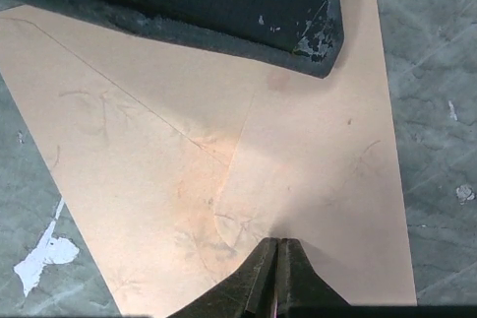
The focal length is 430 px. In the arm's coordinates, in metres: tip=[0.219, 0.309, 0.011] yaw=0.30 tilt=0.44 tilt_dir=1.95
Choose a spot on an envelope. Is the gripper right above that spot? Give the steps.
Envelope: at (213, 151)
Where the gripper would land: (280, 241)
Gap right in the picture ≈ -0.021 m
Gap up in the picture ≈ 0.035 m
Picture right, in the arm's axes = (cos(yaw), sin(yaw)) = (cos(0.30), sin(0.30)) = (0.955, 0.296)
Picture up, in the arm's axes = (-sin(yaw), cos(yaw)) = (-0.296, 0.955)
Move = gap right · picture right + gap up · picture up = -0.021 · (0.955, 0.296) + 0.035 · (-0.296, 0.955) = (-0.030, 0.027) m
Goal = tip + move = (0.219, 0.309) + (-0.030, 0.027) = (0.189, 0.336) m
Length of the move = √((-0.030)² + 0.027²) = 0.040 m
Lined up (within 0.02 m)? 0.040 ≥ 0.02, so no
